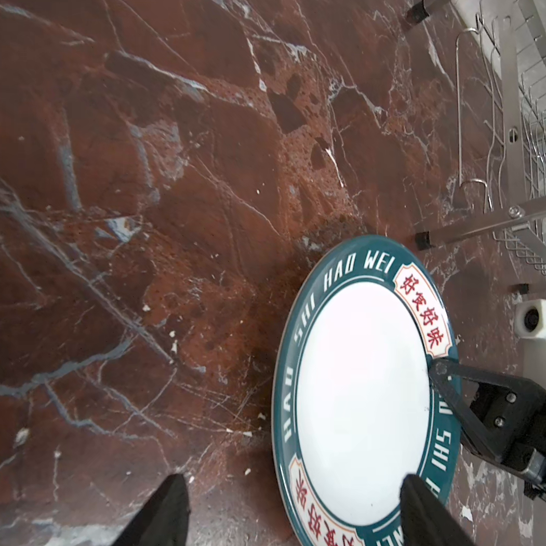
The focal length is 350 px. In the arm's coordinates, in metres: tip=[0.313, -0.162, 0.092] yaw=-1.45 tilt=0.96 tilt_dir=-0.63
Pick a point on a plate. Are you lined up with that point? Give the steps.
Plate: at (364, 425)
Where the gripper would land if lowered straight down: (169, 443)
Gap right in the image ≈ 0.134 m
Gap up in the image ≈ -0.007 m, ignoring height (the point only appears above the landing spot because of the viewpoint)
Image right, in the arm's axes = (cos(yaw), sin(yaw)) = (cos(-1.45), sin(-1.45)) = (0.121, -0.993)
Image up, in the arm's axes = (-sin(yaw), cos(yaw)) = (0.993, 0.121)
Move = gap right × image right + gap up × image up = 0.134 × (0.121, -0.993) + (-0.007) × (0.993, 0.121) = (0.009, -0.134) m
Target = tip + move = (0.313, -0.162) + (0.009, -0.134) = (0.322, -0.296) m
Distance to move = √(0.009² + (-0.134)²) = 0.134 m
Lined up (within 0.02 m)? 0.134 ≥ 0.02, so no
